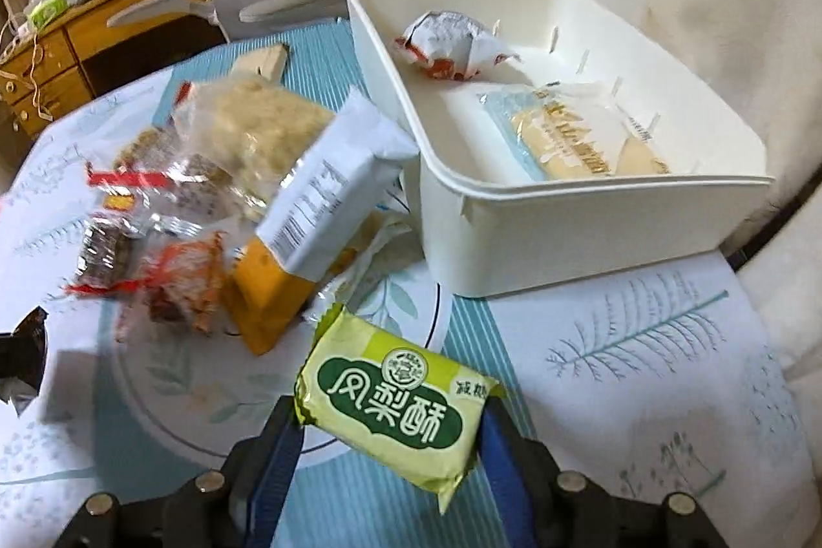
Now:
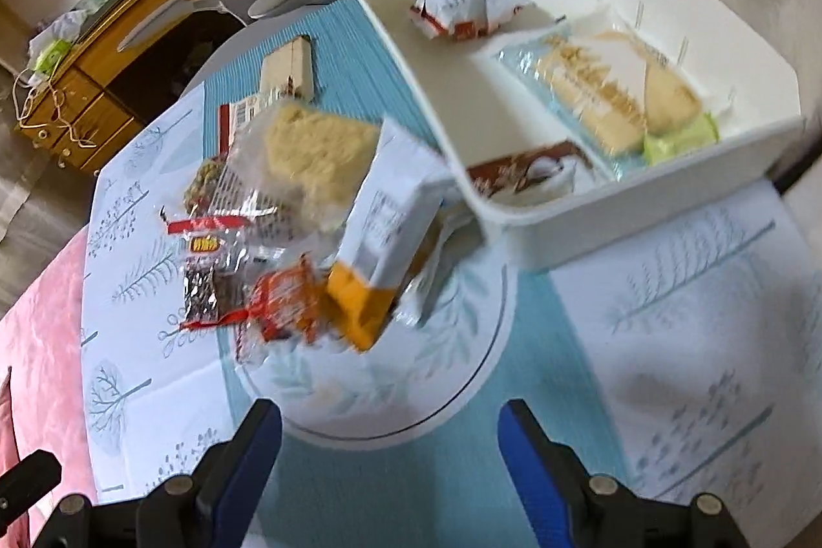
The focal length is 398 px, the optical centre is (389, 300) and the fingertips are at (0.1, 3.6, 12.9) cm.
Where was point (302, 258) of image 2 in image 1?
[216, 235]
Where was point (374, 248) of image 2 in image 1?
[301, 224]
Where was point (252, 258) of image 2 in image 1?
[164, 229]
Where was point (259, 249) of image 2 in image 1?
[173, 220]
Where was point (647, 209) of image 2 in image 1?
[602, 251]
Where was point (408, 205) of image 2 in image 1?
[353, 178]
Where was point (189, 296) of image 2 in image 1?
[86, 255]
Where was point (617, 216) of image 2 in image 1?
[570, 250]
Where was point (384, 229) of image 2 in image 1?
[319, 202]
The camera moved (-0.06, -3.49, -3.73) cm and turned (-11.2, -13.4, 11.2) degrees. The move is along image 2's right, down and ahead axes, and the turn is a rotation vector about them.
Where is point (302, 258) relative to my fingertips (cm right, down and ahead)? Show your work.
Match in image 1: (216, 235)
Lens distortion: small
Without the rotation = (216, 235) rotated by (11.2, 13.4, -11.2) degrees = (297, 185)
Shift in y = 185 - 258 = -73 px
Pixels from centre = 185 - 300 = -115 px
Depth = (focal length * move down - pixels from centre * move ahead) / shift = (398 * (-3.49) - (-115) * (-3.73)) / (-73) = (-1389.02 - 428.95) / (-73) = -1817.97 / (-73) = 24.9 cm
Right of the camera ≈ -5.6 cm
Down from the camera ≈ -2.7 cm
Offset = (right, down, depth) - fingertips = (-5.6, -2.7, 24.9) - (0.1, 3.6, 12.9) = (-5.7, -6.3, 12.0) cm
Between the fingers? no
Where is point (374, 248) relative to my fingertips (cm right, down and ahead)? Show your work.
Match in image 1: (301, 224)
Lens distortion: small
Without the rotation = (301, 224) rotated by (11.2, 13.4, -11.2) degrees = (372, 153)
Shift in y = 153 - 248 = -95 px
Pixels from centre = 153 - 300 = -147 px
Depth = (focal length * move down - pixels from centre * move ahead) / shift = (398 * (-3.49) - (-147) * (-3.73)) / (-95) = (-1389.02 - 548.31) / (-95) = -1937.33 / (-95) = 20.4 cm
Right of the camera = (x - centre x) * depth / focal length = (374 - 389) * 20.4 / 398 = -0.8 cm
Down from the camera = (y - centre y) * depth / focal length = (248 - 300) * 20.4 / 398 = -2.7 cm
Offset = (right, down, depth) - fingertips = (-0.8, -2.7, 20.4) - (0.1, 3.6, 12.9) = (-0.9, -6.3, 7.5) cm
Between the fingers? no
